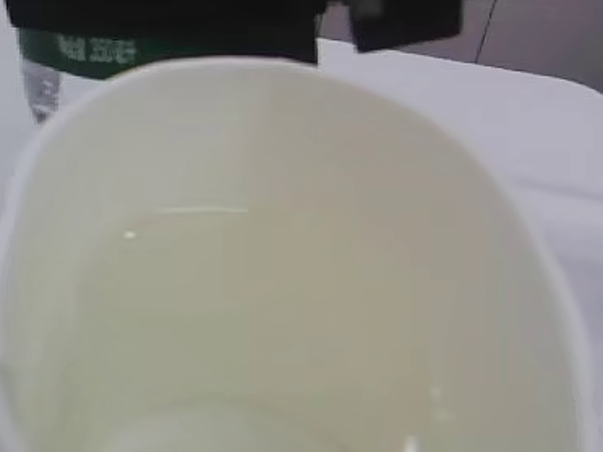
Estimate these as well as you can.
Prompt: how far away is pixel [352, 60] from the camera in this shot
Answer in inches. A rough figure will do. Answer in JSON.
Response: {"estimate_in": 17}

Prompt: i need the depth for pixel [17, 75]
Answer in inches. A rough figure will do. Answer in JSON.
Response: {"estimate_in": 14}

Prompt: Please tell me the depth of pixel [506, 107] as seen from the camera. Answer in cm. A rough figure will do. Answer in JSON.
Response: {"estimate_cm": 42}

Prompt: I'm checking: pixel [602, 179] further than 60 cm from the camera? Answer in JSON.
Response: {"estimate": false}

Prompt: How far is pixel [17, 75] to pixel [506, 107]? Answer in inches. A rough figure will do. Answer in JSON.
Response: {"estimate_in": 10}

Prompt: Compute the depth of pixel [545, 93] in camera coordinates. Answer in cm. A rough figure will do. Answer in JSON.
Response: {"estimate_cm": 45}

